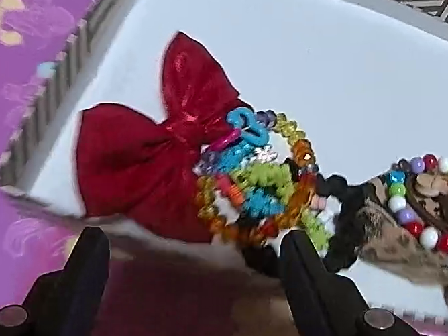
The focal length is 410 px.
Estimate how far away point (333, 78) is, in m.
0.24
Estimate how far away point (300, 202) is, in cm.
18.0
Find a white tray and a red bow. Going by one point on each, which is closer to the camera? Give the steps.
White tray: pixel (385, 70), depth ~ 25.2 cm
Red bow: pixel (132, 164), depth ~ 17.7 cm
Comparison: 17.7 < 25.2
Closer to the camera: red bow
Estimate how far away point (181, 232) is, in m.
0.18
